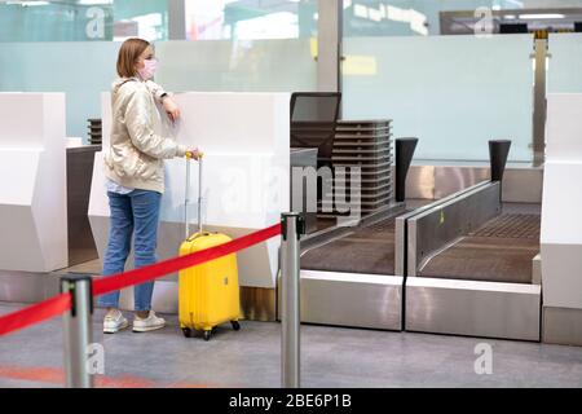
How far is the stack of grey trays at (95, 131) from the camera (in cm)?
929.7
